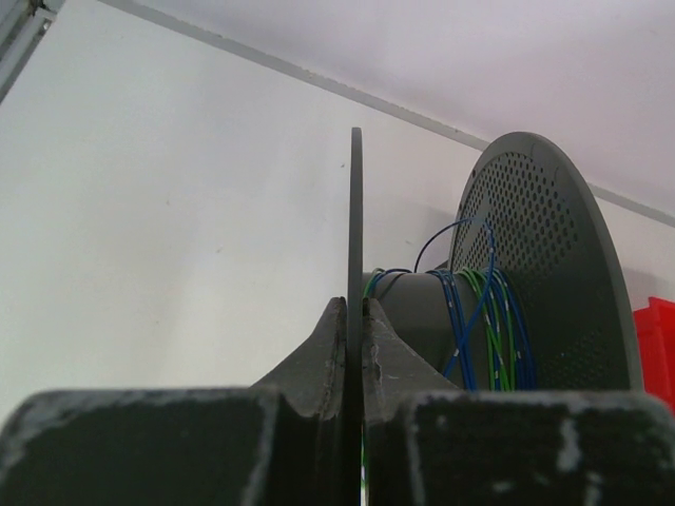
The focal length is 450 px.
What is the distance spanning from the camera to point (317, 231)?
0.52m

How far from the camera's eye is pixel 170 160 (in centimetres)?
49.6

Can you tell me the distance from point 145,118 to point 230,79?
114 mm

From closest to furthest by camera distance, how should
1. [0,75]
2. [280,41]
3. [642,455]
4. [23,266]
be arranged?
[642,455], [23,266], [0,75], [280,41]

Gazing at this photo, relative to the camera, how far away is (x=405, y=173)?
0.59 meters

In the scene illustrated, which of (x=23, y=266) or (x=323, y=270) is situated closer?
(x=23, y=266)

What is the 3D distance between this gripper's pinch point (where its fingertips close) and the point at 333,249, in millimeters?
372

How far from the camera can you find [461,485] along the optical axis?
29mm

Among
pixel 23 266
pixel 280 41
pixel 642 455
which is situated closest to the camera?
pixel 642 455

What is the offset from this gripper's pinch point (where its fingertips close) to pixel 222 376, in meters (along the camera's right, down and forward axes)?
(-0.116, 0.100, 0.288)

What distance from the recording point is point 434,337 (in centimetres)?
16.4

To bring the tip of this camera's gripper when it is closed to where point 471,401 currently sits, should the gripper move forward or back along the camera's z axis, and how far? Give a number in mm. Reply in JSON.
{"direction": "back", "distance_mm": 116}

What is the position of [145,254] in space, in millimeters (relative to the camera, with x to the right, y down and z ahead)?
(-189, 2, 454)

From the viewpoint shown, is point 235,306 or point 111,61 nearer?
point 235,306

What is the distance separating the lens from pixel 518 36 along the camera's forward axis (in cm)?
50.2

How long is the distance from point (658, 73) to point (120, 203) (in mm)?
614

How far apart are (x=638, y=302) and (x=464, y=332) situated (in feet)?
2.04

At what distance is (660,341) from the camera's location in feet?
1.70

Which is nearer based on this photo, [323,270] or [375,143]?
[323,270]

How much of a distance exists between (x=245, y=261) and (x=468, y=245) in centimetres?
31.7

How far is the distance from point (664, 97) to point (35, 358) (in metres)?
0.73

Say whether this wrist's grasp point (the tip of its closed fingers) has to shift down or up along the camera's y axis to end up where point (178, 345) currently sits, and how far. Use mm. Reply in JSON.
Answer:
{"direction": "down", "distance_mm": 69}

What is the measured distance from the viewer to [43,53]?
494 mm

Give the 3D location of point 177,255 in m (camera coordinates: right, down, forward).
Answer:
(-0.160, 0.003, 0.464)

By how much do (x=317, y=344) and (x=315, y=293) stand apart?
39.3 cm

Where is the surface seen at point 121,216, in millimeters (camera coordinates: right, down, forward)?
(-214, -36, 461)

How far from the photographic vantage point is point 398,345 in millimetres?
101
